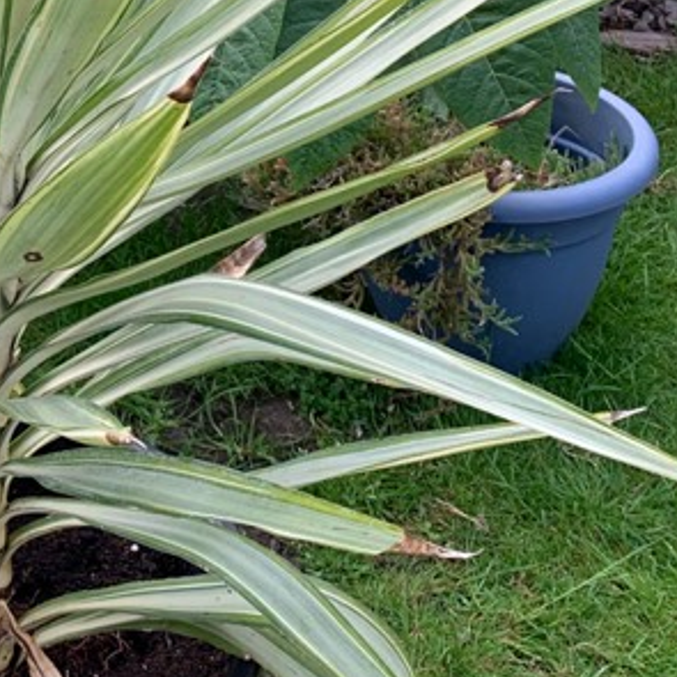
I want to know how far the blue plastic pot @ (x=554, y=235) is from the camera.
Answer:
about 8.0 feet
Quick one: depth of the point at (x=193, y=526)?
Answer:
about 5.7 feet
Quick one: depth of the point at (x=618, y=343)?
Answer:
about 8.5 feet
